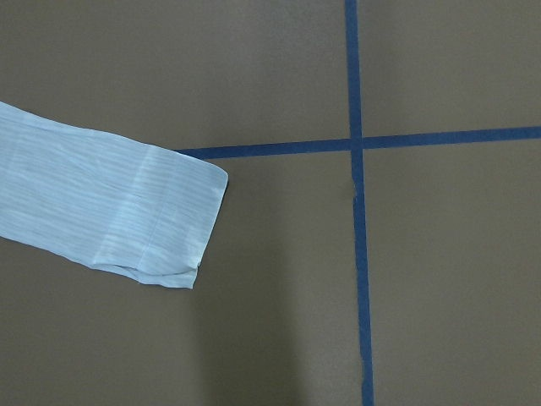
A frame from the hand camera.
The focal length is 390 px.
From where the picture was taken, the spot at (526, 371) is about 32.1 centimetres away.
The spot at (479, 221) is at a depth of 32.4 centimetres.
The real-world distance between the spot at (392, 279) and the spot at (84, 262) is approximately 27.5 centimetres.
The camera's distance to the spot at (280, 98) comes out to 34.0 centimetres.
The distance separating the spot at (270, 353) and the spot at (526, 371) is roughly 21.2 centimetres.
